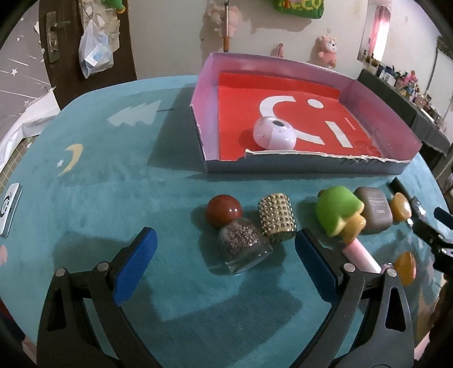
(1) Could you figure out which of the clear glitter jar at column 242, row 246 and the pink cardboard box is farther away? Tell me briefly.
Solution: The pink cardboard box.
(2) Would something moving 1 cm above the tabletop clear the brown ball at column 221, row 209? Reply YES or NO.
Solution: NO
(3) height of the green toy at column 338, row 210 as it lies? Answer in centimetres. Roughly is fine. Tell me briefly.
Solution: It stands 3 cm high.
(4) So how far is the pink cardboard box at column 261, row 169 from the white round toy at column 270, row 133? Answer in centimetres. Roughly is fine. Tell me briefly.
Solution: It comes to 4 cm.
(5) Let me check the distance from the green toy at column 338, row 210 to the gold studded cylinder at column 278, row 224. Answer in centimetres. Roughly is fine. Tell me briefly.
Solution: It's about 5 cm.
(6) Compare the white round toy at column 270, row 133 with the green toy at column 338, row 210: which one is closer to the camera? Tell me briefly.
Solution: The nearer one is the green toy.
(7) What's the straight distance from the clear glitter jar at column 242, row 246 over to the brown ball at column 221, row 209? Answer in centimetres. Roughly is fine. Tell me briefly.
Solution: I'd say 3 cm.
